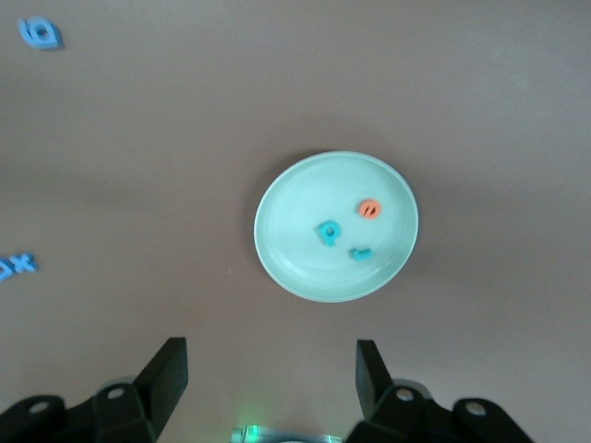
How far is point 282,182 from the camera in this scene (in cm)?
41.2

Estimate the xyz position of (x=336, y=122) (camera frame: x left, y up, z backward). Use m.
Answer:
(-0.044, 0.114, -0.404)

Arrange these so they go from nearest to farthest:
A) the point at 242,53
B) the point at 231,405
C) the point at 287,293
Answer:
the point at 242,53
the point at 287,293
the point at 231,405

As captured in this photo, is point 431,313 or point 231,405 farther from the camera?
point 231,405

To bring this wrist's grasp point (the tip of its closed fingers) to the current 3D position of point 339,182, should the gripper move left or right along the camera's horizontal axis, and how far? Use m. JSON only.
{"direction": "right", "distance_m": 0.060}

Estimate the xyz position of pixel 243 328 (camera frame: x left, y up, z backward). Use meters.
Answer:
(0.079, -0.152, -0.515)

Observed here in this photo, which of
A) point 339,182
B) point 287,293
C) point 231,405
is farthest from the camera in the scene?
point 231,405

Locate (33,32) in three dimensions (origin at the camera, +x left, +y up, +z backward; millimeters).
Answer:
(262, 189, -352)

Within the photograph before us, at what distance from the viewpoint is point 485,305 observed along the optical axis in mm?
509

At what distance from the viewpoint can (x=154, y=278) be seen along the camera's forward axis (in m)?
0.478

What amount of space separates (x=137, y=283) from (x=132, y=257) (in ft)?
0.132

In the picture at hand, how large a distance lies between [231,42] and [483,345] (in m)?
0.539

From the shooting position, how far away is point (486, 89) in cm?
39.4

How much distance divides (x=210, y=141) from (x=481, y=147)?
31.7cm

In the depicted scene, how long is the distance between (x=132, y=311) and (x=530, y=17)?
596mm

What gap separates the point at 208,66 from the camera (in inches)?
14.85

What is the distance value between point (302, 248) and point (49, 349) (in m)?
0.407

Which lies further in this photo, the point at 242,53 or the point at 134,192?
the point at 134,192

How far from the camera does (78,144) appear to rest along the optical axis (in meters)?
0.406

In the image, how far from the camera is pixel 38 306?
49.2 centimetres

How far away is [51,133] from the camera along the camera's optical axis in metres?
0.399

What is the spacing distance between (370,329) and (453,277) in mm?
138

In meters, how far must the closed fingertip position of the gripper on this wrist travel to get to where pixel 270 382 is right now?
0.438

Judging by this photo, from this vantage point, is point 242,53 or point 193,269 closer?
point 242,53

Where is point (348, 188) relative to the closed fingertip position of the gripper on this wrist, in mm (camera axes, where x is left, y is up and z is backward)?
(-72, 101, -267)

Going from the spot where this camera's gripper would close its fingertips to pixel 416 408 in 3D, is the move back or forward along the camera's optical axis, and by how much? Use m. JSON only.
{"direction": "back", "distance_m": 0.061}

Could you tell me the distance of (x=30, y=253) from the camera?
45.8 cm
